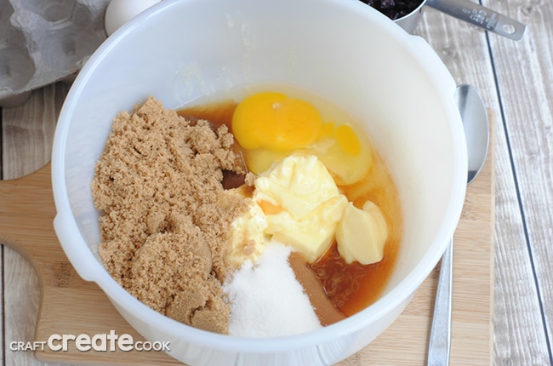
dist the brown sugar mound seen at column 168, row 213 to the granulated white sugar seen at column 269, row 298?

6.6 centimetres

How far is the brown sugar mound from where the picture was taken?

47.7 centimetres

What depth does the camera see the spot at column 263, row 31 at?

51.4 centimetres

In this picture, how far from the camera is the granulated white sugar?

46.0 centimetres

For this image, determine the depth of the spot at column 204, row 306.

45.3 centimetres

